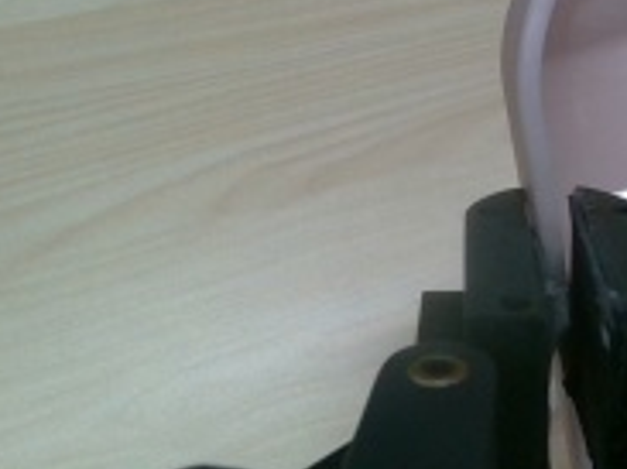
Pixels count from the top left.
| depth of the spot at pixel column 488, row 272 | 0.085m |
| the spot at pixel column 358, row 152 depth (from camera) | 0.295m |
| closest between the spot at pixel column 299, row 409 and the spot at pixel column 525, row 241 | the spot at pixel column 525, row 241 |
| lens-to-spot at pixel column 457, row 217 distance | 0.286m |
